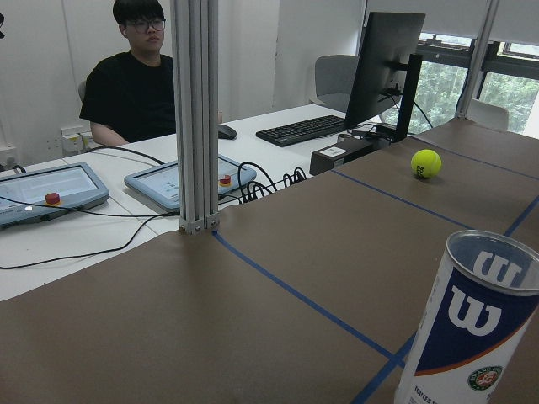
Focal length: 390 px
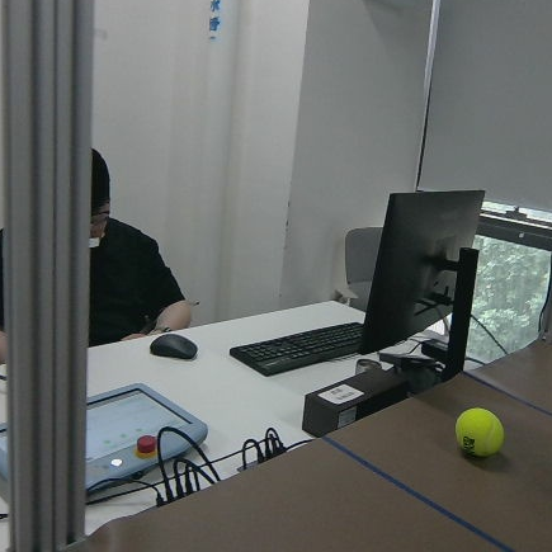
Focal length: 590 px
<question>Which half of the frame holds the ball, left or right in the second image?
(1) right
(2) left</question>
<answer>1</answer>
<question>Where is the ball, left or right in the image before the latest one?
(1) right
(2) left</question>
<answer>1</answer>
